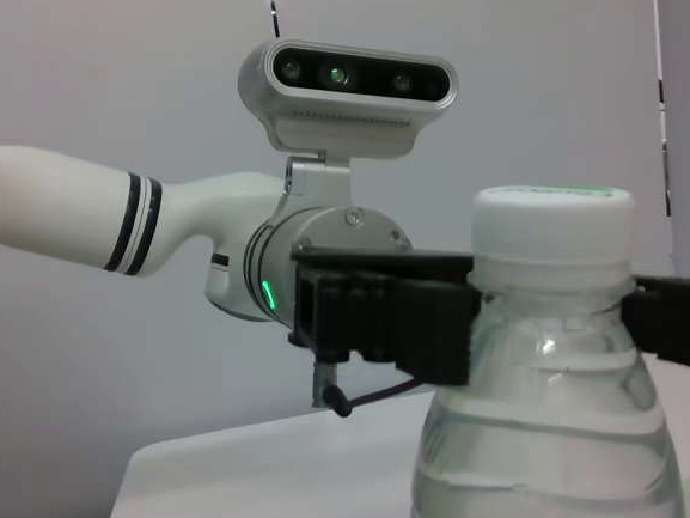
The camera is separated from pixel column 99, row 66 by 72cm.
Pixel column 99, row 66 and pixel column 458, row 207 sit about 39cm from each other.
Pixel column 197, row 72 appears at a camera distance of 73cm.
Taking depth into account, pixel column 639, row 90 and pixel column 489, row 66 are 17cm apart.
